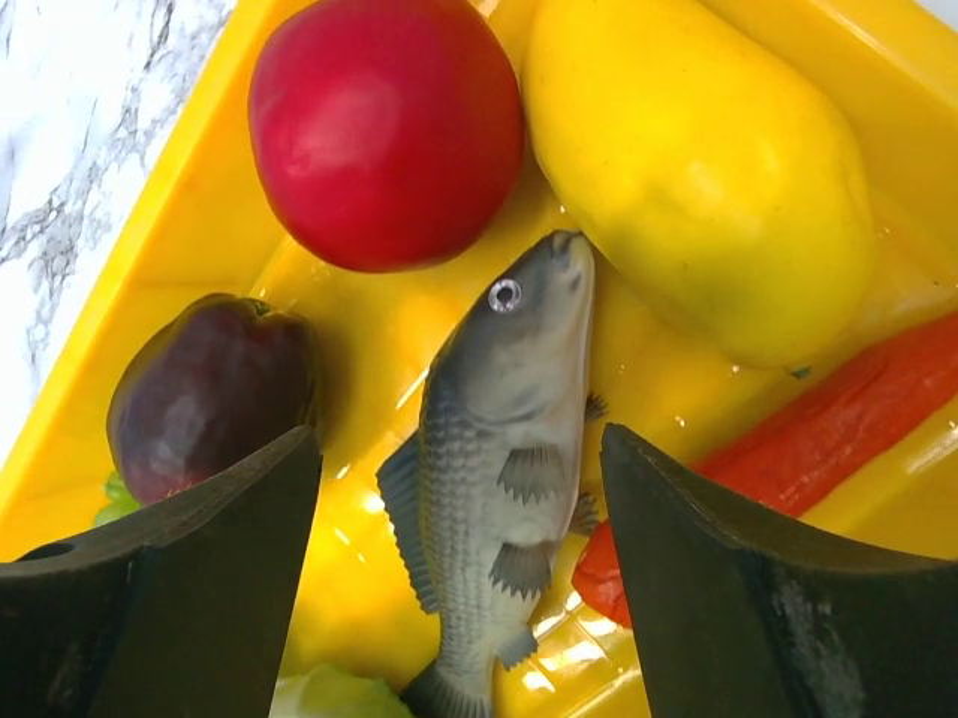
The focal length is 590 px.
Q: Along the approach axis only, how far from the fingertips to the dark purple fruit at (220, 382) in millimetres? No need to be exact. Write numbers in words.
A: thirty-five millimetres
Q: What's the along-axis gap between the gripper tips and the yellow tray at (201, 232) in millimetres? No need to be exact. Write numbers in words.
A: eighty-four millimetres
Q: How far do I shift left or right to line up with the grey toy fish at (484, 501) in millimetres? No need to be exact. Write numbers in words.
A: right six millimetres
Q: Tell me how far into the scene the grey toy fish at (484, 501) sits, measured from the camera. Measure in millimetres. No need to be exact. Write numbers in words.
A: one hundred eighty-three millimetres
